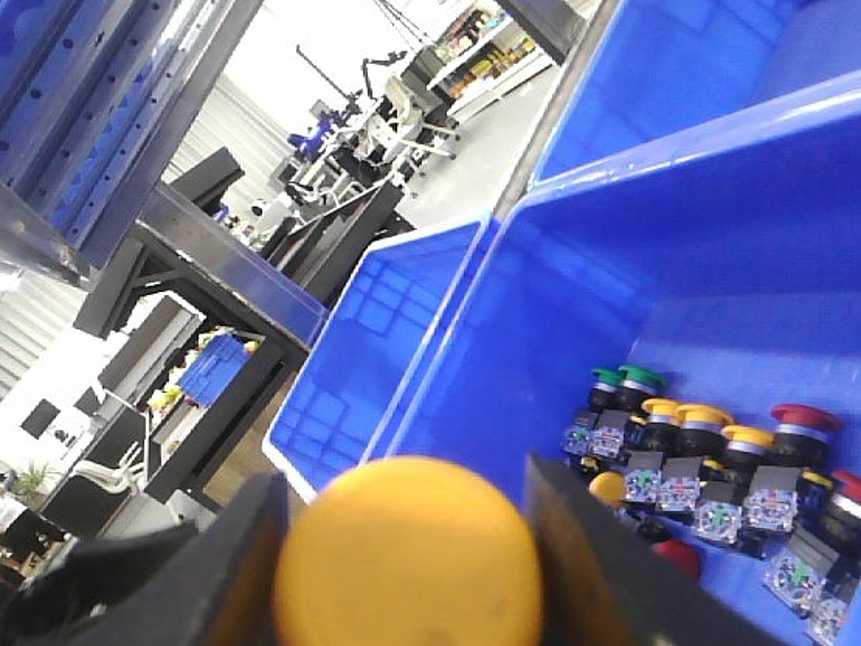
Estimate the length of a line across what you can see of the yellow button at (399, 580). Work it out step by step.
Real size ≈ 3.5 cm
Edge pixels: (275, 580), (540, 580)
Size in pixels = 540 − 275 = 265 px
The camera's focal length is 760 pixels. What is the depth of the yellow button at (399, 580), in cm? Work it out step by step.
Depth = focal length × real size ÷ size in pixels = 760 × 3.5 ÷ 265 = 10.0 cm
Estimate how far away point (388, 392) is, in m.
1.024
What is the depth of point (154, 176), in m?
0.955
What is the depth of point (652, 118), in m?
0.654
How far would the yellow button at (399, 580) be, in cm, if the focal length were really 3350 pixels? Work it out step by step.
Depth = focal length × real size ÷ size in pixels = 3350 × 3.5 ÷ 265 = 44.2 cm
